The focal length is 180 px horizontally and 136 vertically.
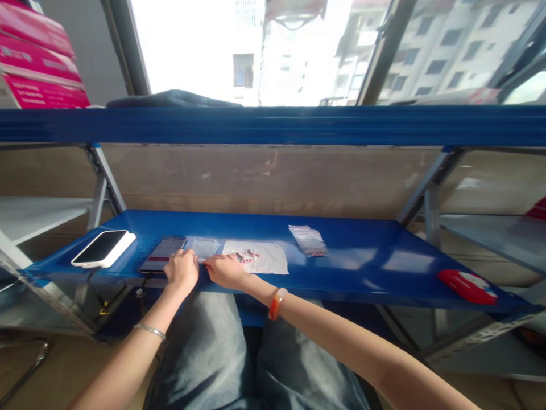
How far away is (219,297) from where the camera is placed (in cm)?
42.0

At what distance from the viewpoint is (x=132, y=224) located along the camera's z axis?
0.604 m

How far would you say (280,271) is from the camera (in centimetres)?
44.8

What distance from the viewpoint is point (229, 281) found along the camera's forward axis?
1.086ft

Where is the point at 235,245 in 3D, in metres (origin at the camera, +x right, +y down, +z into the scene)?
(-0.111, 0.156, 0.522)

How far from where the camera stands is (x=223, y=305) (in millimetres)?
407

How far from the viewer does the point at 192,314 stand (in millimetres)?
372

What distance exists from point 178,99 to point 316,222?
68.5 cm

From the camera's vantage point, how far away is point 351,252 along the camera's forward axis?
0.799 meters

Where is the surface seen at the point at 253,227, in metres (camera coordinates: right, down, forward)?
(-0.075, 0.108, 0.673)

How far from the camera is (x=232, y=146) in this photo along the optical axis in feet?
2.453

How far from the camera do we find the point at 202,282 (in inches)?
16.68

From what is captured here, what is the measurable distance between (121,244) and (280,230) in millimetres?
487

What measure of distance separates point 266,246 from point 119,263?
0.402 meters

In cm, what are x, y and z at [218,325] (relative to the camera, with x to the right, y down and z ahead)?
(-11.7, 34.3, 37.0)
